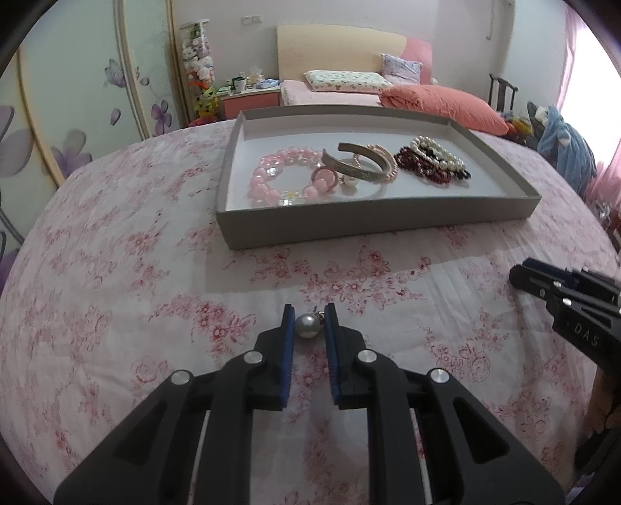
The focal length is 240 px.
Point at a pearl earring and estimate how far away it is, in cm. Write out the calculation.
Location: (307, 325)
Opposite edges: (305, 313), (315, 336)
Size in the image = √((315 − 305)² + (336 − 313)²) = 25 px
True size ≈ 1.3 cm
Distance = focal length × true size / size in the image = 240 × 1.3 / 25 = 12.5 cm
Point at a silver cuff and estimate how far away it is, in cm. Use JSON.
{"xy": [351, 169], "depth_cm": 18.4}
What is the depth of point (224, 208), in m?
0.148
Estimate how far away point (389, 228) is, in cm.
16.4
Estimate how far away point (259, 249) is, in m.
0.159
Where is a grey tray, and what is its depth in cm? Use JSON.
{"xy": [373, 223], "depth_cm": 15.7}
